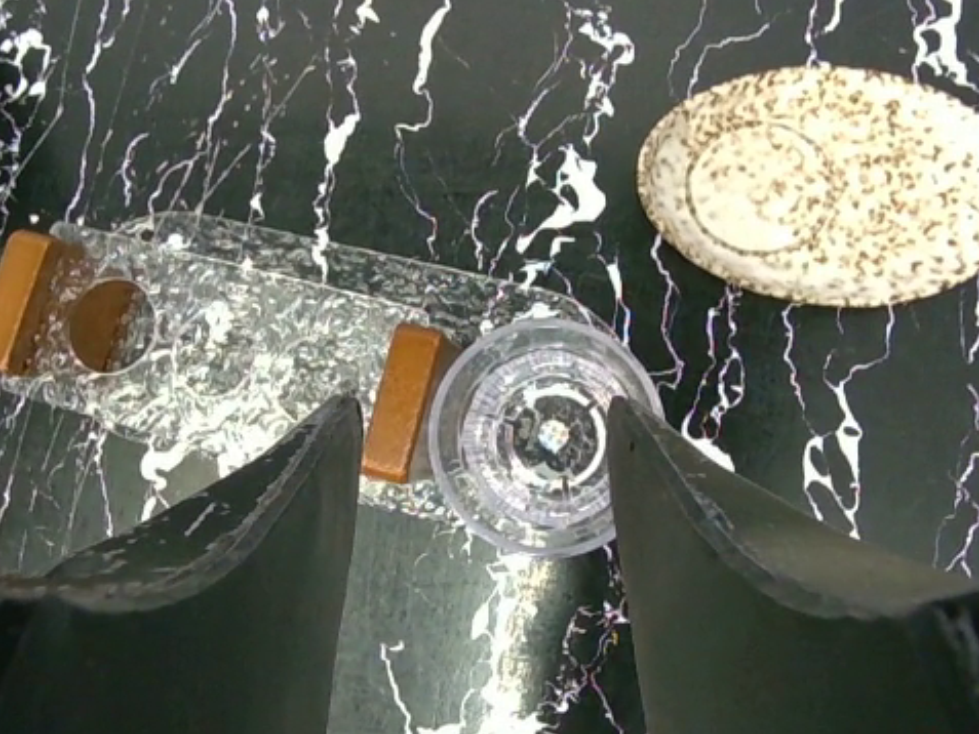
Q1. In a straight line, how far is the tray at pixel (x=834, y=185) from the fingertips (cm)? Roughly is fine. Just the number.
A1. 29

